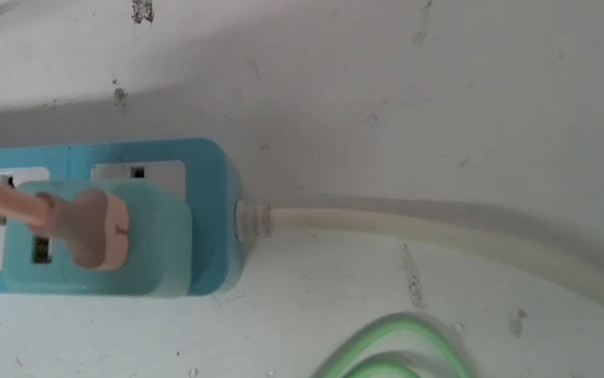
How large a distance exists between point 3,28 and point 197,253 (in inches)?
5.56

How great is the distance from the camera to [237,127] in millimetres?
186

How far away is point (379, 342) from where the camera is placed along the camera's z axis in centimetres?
17.5

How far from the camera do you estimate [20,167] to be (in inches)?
5.95

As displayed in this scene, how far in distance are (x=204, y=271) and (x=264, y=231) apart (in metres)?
0.030

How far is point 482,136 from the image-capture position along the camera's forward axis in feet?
0.612

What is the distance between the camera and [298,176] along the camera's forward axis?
0.183 metres

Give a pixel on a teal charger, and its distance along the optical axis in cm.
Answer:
[145,247], 10.3 cm

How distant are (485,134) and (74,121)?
0.157 meters

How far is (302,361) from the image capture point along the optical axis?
0.174m

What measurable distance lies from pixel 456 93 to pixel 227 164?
88 millimetres

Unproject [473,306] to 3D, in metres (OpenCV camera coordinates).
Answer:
(0.054, 0.037, 0.178)

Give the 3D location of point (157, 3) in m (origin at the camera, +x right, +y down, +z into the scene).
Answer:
(-0.061, -0.074, 0.193)

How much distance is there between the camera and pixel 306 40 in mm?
191

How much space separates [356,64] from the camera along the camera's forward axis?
19.0 cm
